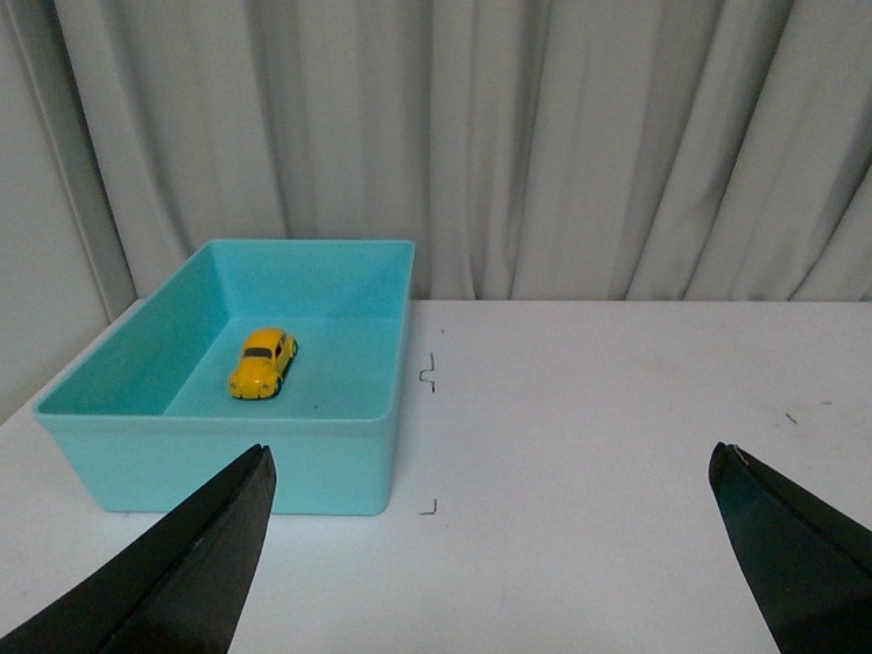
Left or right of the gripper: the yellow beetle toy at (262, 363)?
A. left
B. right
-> A
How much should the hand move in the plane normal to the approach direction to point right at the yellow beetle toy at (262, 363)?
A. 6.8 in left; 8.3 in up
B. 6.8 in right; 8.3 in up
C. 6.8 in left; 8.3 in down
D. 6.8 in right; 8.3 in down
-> C
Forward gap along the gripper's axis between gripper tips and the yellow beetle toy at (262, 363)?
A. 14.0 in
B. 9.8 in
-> A
